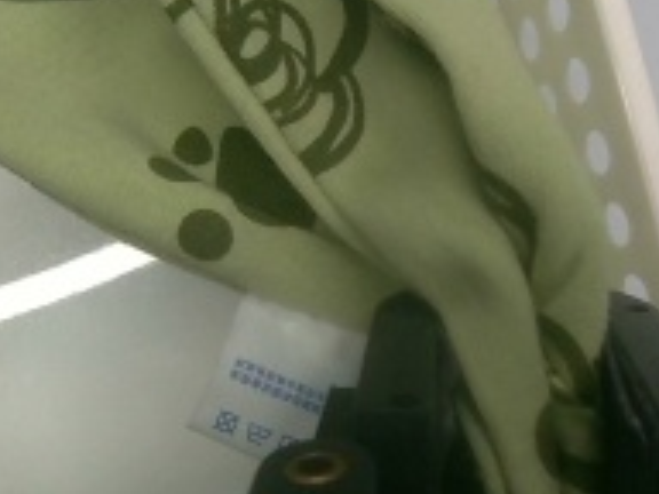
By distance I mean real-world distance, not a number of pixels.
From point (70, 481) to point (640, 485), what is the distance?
0.150 metres

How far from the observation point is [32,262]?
7.41 inches

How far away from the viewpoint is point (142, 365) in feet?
0.613

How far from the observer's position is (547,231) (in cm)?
8.1

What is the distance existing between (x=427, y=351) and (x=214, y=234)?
4.5cm

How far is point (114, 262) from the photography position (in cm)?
18.9

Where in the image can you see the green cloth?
[399,152]

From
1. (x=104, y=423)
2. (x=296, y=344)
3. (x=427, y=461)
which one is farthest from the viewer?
(x=104, y=423)

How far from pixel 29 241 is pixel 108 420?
0.046 m

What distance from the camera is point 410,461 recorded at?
0.073 metres

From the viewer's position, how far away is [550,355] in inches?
3.32

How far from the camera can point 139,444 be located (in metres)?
0.185

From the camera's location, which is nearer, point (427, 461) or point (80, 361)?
point (427, 461)

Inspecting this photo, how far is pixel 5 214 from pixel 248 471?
0.085 meters

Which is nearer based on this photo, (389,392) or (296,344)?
(389,392)

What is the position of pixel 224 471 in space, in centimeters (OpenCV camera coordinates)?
(-2.5, 5.6, 18.5)

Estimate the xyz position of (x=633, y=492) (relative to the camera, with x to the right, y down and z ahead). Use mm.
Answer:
(31, 25, 71)

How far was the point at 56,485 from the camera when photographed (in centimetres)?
18.3
